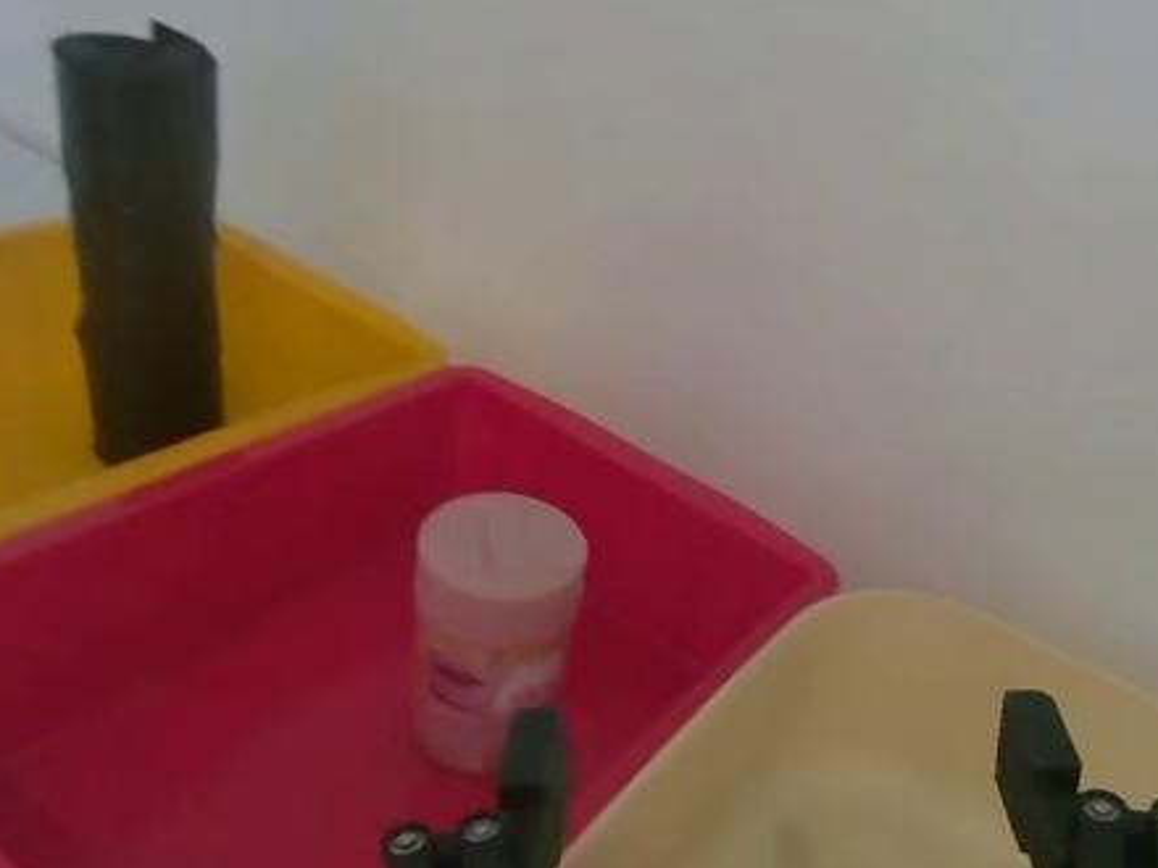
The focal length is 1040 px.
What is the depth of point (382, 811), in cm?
31.7
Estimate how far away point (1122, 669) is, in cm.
39.7
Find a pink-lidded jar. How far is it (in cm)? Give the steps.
Location: (503, 556)
Edge pixels: (493, 770), (503, 491)
Apparent size = √((503 - 493)² + (770 - 491)²) = 279 px
Physical size ≈ 8.8 cm
Distance = focal length · physical size / apparent size = 1040 · 8.8 / 279 = 32.8 cm
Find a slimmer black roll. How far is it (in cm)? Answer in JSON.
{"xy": [140, 96], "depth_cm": 33.3}
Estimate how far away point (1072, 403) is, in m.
0.369
